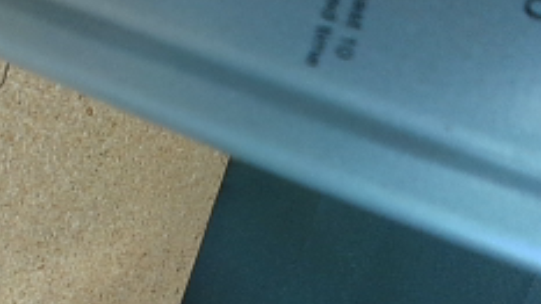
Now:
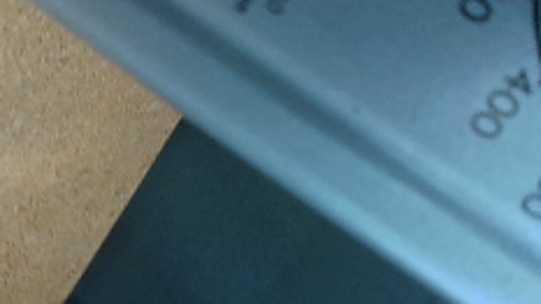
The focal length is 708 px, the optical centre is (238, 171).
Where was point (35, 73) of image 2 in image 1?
[81, 172]
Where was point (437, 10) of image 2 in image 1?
[504, 17]
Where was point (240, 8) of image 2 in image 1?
[311, 61]
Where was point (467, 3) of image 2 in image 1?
[532, 4]
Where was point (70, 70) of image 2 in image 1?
[112, 162]
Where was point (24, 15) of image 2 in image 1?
[61, 121]
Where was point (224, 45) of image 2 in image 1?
[304, 100]
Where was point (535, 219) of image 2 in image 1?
out of view
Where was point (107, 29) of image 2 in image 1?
[190, 112]
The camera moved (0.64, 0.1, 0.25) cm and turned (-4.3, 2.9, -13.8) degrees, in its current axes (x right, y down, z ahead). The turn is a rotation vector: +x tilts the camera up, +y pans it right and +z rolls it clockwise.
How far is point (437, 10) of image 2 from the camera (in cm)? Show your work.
Same point in image 1: (504, 17)
Lens distortion: small
Without the rotation = (504, 17) rotated by (4.3, -2.9, 13.8) degrees = (503, 28)
Disparity in x = 503 - 437 = 66 px
Pixels from centre = 503 - 238 = 265 px
Depth = (focal length · move right - pixels from centre · move ahead) / disparity = (708 · 0.64 - 265 · 0.25) / 66 = (453.12 - 66.25) / 66 = 386.87 / 66 = 5.9 cm
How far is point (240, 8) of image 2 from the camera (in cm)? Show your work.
Same point in image 1: (311, 61)
Lens distortion: small
Without the rotation = (311, 61) rotated by (4.3, -2.9, 13.8) degrees = (307, 24)
Disparity in x = 307 - 240 = 67 px
Pixels from centre = 307 - 238 = 69 px
Depth = (focal length · move right - pixels from centre · move ahead) / disparity = (708 · 0.64 - 69 · 0.25) / 67 = (453.12 - 17.25) / 67 = 435.87 / 67 = 6.5 cm
